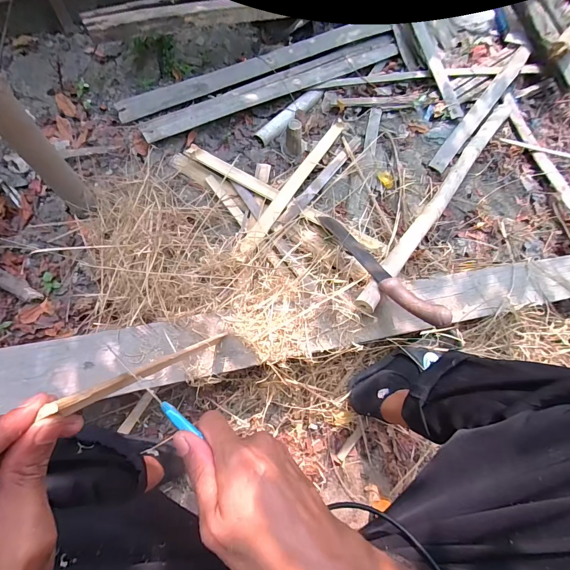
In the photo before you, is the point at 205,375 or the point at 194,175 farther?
the point at 194,175

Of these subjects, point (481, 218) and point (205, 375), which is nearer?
point (205, 375)

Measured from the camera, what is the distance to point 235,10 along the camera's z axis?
91.3 centimetres

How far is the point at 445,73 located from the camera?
1.053 m

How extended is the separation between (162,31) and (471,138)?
2.986ft

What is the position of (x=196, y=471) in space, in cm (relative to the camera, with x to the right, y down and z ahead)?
(-5.6, 11.8, 21.0)

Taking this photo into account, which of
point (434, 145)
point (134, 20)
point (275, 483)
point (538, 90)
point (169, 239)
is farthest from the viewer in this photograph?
point (538, 90)

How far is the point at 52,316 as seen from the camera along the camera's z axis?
76.2 centimetres

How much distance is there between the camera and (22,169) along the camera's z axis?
2.814 feet

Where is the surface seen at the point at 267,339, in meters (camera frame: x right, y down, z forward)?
(-0.031, 0.098, 0.593)

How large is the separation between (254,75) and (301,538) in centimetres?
112.9

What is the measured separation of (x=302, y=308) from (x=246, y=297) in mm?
107

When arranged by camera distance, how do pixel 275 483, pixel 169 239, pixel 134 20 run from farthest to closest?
pixel 134 20 > pixel 169 239 > pixel 275 483

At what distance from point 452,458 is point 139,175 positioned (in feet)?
2.740

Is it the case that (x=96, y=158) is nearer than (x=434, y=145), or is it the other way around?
(x=96, y=158)

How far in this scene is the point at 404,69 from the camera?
43.22 inches

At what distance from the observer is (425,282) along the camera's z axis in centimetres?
68.3

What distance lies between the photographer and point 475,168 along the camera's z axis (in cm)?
97.7

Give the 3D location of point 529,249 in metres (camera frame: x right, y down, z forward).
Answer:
(0.630, -0.091, 0.855)

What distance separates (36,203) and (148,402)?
586 mm

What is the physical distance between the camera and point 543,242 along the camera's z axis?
0.875 m

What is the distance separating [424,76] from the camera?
1047 mm

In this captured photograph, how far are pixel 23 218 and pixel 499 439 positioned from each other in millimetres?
1043
